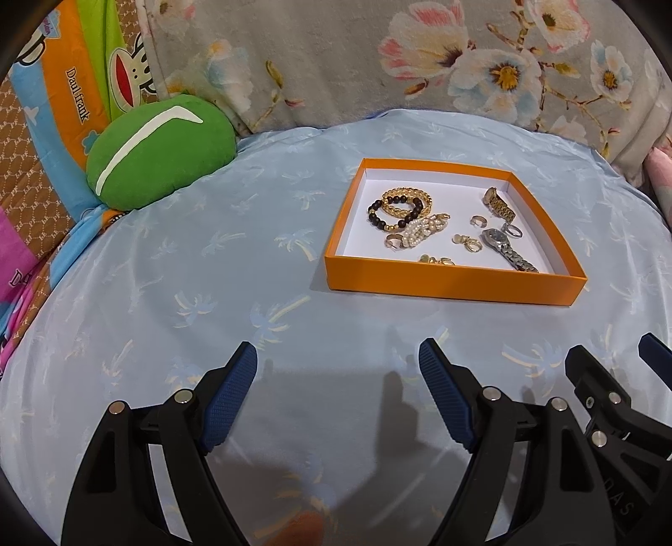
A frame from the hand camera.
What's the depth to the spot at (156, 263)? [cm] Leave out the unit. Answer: 24.4
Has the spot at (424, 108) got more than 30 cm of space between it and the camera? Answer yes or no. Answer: Yes.
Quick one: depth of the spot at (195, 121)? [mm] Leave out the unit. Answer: 423
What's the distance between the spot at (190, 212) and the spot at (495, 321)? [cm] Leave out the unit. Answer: 38.9
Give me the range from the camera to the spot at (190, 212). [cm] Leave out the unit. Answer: 33.0
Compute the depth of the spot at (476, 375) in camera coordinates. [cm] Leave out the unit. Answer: 12.9
